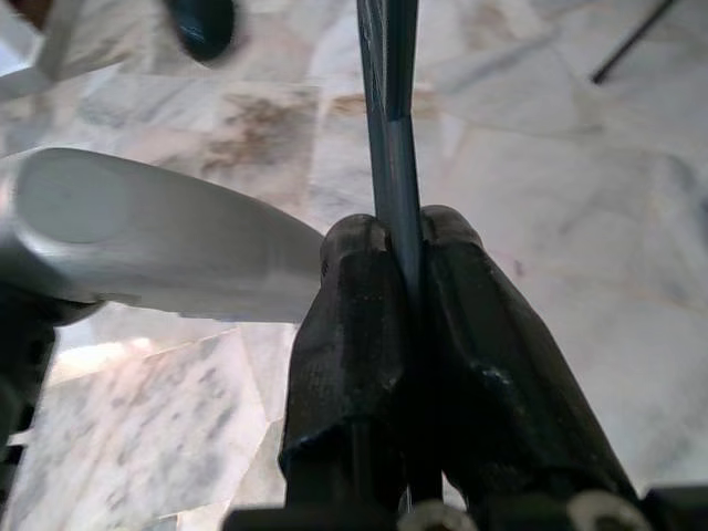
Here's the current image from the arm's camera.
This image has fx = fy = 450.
Which is further into the scene, point (x=139, y=233) or point (x=123, y=457)?
Point (x=123, y=457)
Which is further into the scene, point (x=79, y=429) or point (x=238, y=481)?
Point (x=79, y=429)
Need depth of point (x=147, y=346) from the camera.
941 mm
What's the camera depth reading for point (x=519, y=201)?
888 mm
Please report the distance between the lens and point (x=666, y=215).
828 mm
how far apart point (x=139, y=233) and point (x=519, y=201)
795 mm
How far off is point (x=123, y=457) from point (x=79, y=429)?
134 mm
